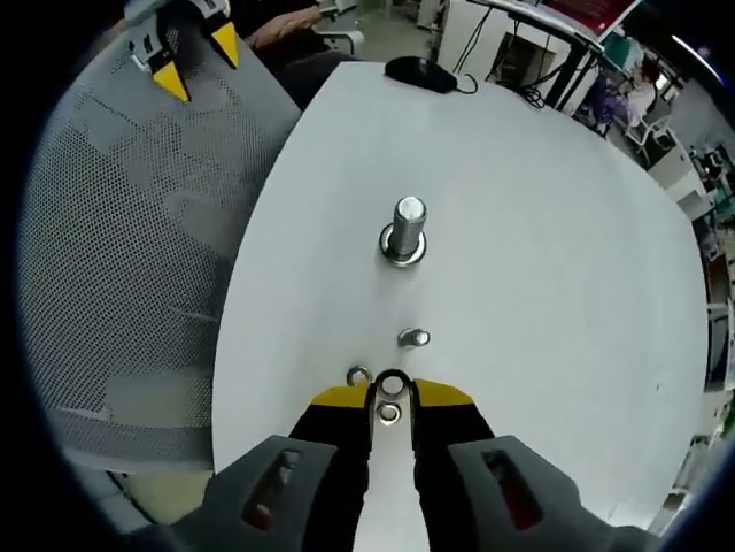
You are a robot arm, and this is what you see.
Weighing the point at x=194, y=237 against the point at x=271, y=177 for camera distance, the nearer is the point at x=194, y=237.
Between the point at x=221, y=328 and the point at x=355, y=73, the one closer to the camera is the point at x=221, y=328.
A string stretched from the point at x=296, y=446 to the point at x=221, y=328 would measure one hundred seventy-two millimetres.
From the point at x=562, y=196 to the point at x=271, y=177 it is three hundred forty millimetres.
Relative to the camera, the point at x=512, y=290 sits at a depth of one hundred ninety-three millimetres.
